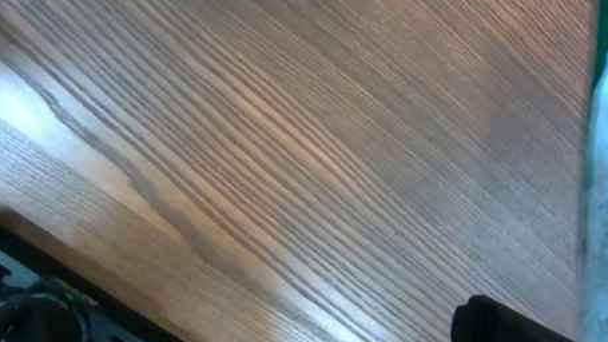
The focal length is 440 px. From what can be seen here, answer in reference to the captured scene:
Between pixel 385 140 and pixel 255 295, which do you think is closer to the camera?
pixel 385 140

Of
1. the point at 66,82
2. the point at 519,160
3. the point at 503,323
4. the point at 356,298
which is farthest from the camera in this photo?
the point at 356,298

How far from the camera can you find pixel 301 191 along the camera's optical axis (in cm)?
33.6

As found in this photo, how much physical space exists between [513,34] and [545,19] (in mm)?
21

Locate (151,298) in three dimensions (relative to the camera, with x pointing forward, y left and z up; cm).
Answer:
(36.7, 13.3, -11.1)

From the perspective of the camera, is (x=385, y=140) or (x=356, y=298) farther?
(x=356, y=298)

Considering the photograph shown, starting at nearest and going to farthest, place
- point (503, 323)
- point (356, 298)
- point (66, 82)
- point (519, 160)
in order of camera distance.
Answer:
point (503, 323)
point (66, 82)
point (519, 160)
point (356, 298)

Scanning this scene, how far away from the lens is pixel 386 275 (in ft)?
1.22

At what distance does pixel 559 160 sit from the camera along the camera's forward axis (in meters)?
0.34

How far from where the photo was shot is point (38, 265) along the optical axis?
0.33 meters

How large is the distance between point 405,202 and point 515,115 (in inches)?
3.86

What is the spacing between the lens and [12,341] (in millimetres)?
78

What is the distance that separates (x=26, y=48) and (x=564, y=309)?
47.4 cm

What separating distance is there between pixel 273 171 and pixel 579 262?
0.854 ft

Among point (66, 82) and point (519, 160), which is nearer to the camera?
point (66, 82)

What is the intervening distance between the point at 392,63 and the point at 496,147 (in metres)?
0.10

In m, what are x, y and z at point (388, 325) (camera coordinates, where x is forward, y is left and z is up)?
(0.390, -0.072, -0.135)

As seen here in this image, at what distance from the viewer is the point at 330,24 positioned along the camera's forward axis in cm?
29.2

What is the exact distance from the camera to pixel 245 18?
11.28 inches

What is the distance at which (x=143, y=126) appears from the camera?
309 millimetres

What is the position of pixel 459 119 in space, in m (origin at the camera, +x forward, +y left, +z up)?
(0.323, -0.110, 0.037)

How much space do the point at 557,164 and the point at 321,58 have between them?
0.638 ft

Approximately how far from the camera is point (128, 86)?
0.30 m
